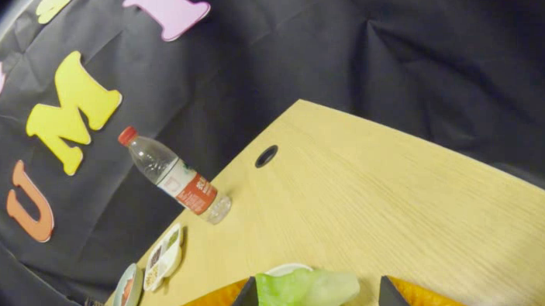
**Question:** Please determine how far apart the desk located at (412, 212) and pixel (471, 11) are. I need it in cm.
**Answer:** 55.5 centimeters

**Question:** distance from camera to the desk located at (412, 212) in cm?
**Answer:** 16.9 centimeters

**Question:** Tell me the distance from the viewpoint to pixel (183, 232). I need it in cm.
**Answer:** 49.2 centimeters

